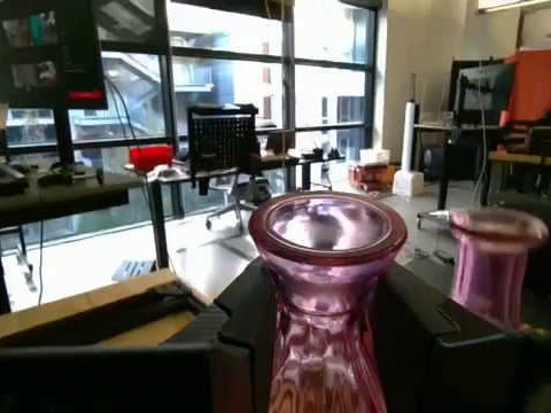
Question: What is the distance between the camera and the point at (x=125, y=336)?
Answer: 565 millimetres

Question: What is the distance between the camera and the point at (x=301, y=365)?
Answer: 93 millimetres

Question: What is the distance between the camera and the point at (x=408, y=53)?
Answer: 5057 millimetres

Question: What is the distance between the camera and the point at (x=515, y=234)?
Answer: 128 millimetres

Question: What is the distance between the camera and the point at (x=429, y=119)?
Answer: 3344 millimetres

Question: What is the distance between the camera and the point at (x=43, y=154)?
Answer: 2997 millimetres

